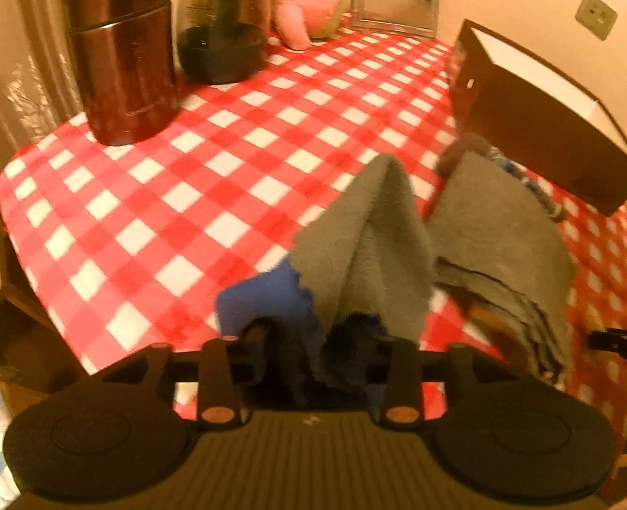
Question: Depth-wise, pixel (305,49) or pixel (468,312): which comes first?
Answer: pixel (468,312)

Question: Depth-wise, pixel (448,41) or pixel (220,87): which comes first?
Answer: pixel (220,87)

Question: Depth-wise, pixel (132,372) or pixel (473,247): which comes first?
Answer: pixel (132,372)

Question: Does pixel (381,344) lie beyond 200 millimetres of the camera?
Answer: no

